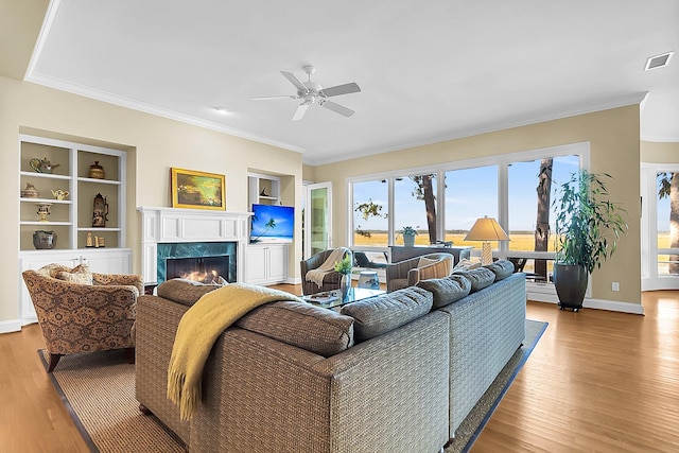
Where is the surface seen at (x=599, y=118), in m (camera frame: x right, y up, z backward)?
(3.55, 1.47, -4.71)

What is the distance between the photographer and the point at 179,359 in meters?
1.44

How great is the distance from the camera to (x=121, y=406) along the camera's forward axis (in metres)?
2.15

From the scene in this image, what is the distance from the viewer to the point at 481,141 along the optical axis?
19.1ft

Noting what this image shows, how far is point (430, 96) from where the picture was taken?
4.40 meters

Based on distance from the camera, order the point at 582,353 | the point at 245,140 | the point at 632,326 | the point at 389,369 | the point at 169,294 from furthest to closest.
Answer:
the point at 245,140
the point at 632,326
the point at 582,353
the point at 169,294
the point at 389,369

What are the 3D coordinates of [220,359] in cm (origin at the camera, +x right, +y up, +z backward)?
(-48, -53, -139)

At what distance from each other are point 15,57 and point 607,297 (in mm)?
7327

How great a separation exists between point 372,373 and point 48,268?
10.4 feet

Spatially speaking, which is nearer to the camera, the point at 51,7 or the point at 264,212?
the point at 51,7

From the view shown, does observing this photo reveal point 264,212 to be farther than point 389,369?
Yes

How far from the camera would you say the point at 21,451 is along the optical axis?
1.72 meters

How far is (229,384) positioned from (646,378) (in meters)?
3.06

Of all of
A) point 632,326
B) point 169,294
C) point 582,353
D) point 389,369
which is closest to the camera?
point 389,369

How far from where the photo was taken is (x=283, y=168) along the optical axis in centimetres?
683

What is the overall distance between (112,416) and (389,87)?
4001 mm

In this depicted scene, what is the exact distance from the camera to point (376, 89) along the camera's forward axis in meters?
4.21

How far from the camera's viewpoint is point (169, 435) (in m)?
1.86

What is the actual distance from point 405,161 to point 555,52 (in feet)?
12.0

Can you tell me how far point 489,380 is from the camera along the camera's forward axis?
7.57 ft

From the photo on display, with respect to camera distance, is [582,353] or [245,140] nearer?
[582,353]

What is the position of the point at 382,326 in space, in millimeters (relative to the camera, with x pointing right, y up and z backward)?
(165, -384, -1328)

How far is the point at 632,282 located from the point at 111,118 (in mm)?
7086
